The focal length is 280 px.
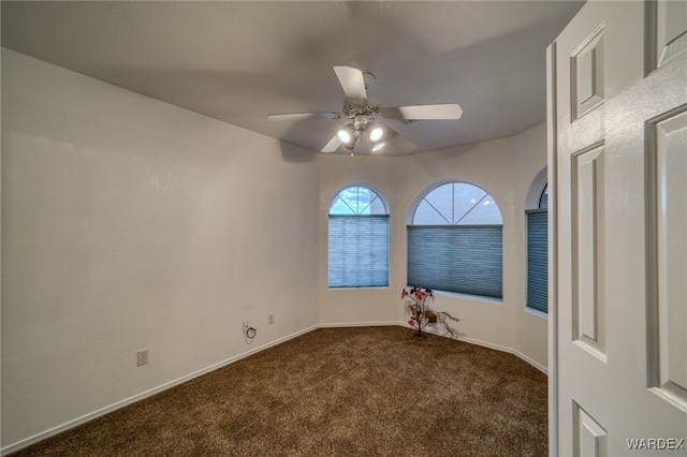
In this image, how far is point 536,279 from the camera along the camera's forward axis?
2.98 m

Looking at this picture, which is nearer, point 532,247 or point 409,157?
point 532,247

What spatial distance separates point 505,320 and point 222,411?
309cm

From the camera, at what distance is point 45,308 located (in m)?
1.87

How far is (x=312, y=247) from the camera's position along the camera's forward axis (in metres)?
3.84

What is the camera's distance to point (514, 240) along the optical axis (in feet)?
10.6

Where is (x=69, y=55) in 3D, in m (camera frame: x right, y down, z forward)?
(-1.78, -1.13, 1.80)

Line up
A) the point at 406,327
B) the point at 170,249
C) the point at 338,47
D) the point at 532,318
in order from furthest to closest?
1. the point at 406,327
2. the point at 532,318
3. the point at 170,249
4. the point at 338,47

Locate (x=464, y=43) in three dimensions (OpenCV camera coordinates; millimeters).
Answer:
(722, -1107, 1658)

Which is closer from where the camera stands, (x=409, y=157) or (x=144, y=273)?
(x=144, y=273)

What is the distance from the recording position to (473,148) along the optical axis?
3.49 m

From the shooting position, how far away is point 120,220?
2191 mm

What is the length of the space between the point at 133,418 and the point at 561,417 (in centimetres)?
267

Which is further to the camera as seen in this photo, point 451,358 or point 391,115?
point 451,358

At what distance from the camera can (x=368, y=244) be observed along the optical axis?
162 inches

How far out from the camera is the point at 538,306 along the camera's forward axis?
2957mm

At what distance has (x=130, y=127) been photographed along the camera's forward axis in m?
2.23

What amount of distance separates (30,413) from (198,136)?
2.35 m

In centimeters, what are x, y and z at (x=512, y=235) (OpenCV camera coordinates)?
(198, 8, 324)

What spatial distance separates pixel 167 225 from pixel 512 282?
145 inches

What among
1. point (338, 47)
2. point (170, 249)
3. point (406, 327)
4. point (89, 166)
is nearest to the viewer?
point (338, 47)

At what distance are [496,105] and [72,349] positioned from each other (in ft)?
12.6

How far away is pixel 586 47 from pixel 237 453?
259cm
